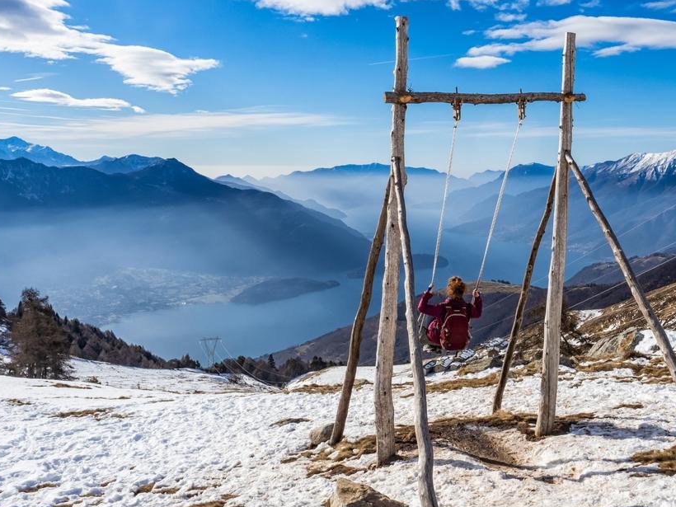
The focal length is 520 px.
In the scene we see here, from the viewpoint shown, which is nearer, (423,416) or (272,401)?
(423,416)

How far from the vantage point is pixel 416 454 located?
1002 centimetres

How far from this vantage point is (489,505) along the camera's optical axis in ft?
24.7

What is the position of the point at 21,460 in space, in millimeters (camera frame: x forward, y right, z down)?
(12745, -7601, 4972)

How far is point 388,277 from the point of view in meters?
10.5

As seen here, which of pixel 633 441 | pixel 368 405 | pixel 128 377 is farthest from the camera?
pixel 128 377

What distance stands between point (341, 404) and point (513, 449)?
3751mm

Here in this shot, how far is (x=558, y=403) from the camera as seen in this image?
12.8 meters

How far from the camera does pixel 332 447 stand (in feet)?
38.3

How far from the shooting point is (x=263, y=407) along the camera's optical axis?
17512mm

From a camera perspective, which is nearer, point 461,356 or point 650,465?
point 650,465

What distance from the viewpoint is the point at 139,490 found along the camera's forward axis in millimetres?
10469

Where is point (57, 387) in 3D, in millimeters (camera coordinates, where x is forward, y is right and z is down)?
(31741, -16780, 8053)

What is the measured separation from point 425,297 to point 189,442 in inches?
324

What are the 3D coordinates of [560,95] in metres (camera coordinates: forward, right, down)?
(10.45, 4.49, -3.18)

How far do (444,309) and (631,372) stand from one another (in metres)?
8.51

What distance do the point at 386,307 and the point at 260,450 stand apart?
4757 mm

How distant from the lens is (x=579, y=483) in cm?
801

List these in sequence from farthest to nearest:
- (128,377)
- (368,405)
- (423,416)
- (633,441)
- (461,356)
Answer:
(128,377)
(461,356)
(368,405)
(633,441)
(423,416)

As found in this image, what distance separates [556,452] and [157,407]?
1435 cm

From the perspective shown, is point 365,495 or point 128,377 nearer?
point 365,495

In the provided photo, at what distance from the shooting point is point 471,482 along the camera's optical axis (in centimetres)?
841

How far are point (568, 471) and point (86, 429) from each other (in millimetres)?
13724
